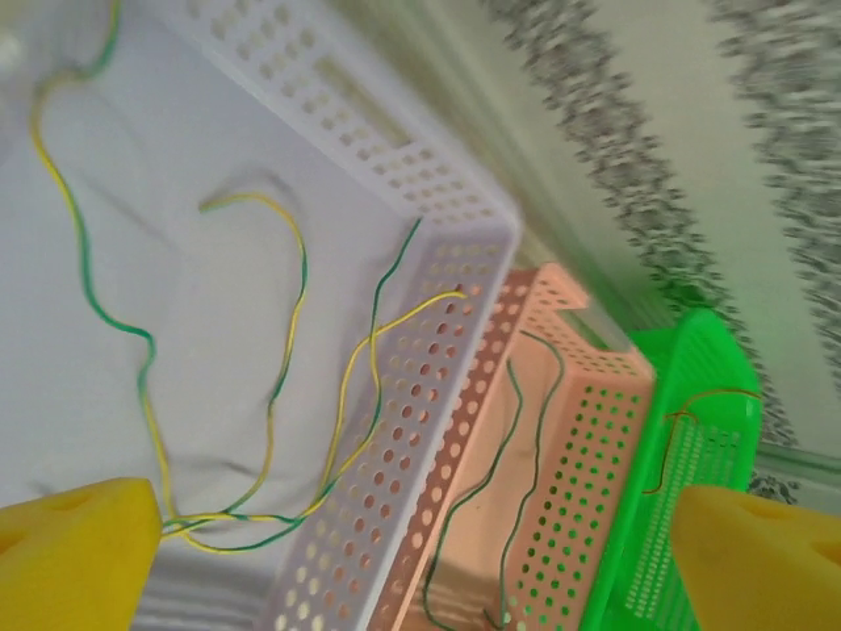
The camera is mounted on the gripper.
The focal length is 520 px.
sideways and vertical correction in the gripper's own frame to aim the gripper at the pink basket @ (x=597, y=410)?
It's 0.175 meters right and 0.225 meters down in the gripper's frame.
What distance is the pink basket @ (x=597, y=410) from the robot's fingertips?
Around 0.444 meters, I'd say.
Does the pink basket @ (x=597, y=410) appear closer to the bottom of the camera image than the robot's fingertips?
No.
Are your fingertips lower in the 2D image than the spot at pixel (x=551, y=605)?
No.
